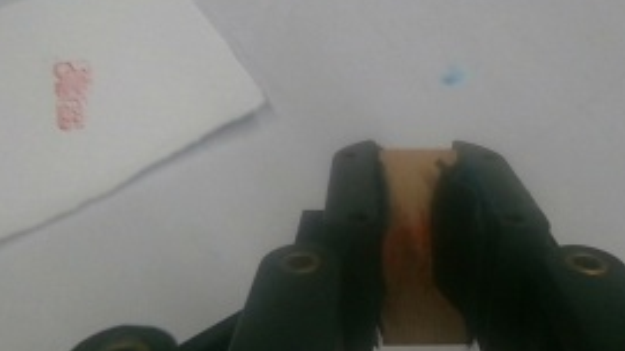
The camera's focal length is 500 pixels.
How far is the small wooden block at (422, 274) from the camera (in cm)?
10.2
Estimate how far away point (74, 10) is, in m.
0.213
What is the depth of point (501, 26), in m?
0.252
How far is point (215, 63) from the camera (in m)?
0.208
